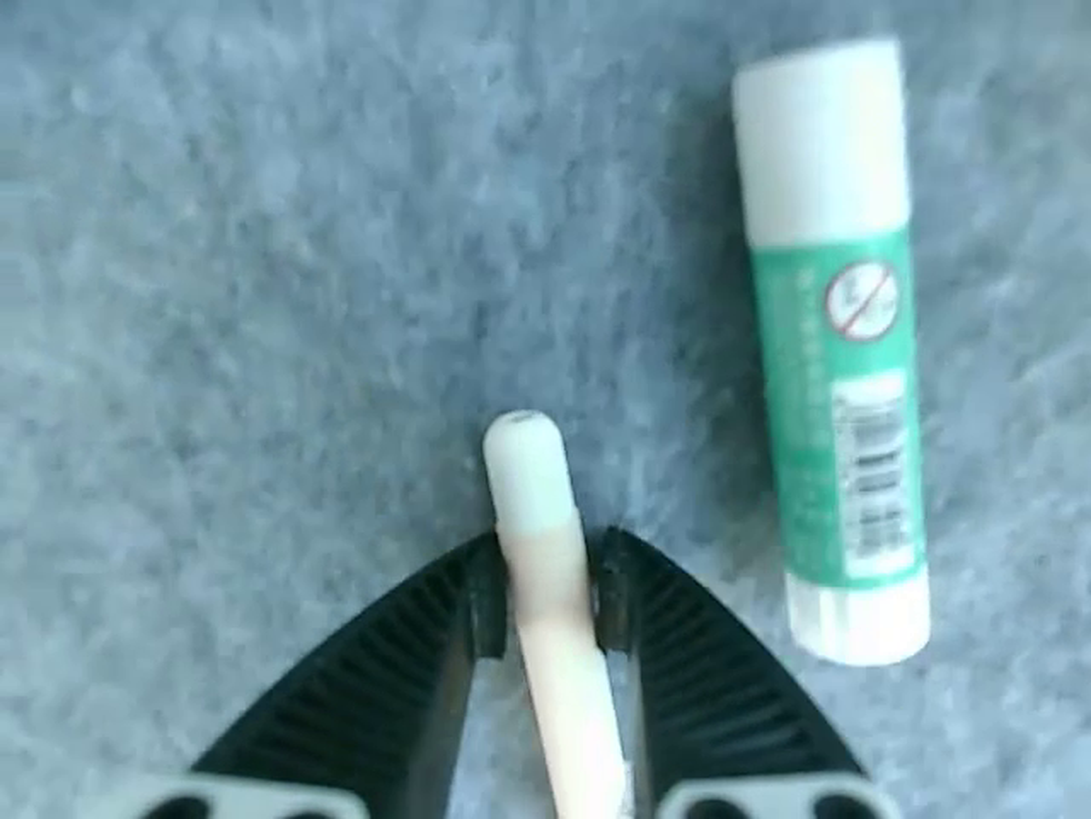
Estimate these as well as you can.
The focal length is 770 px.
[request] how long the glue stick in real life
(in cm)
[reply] The span of the glue stick along its longest direction is 8.0cm.
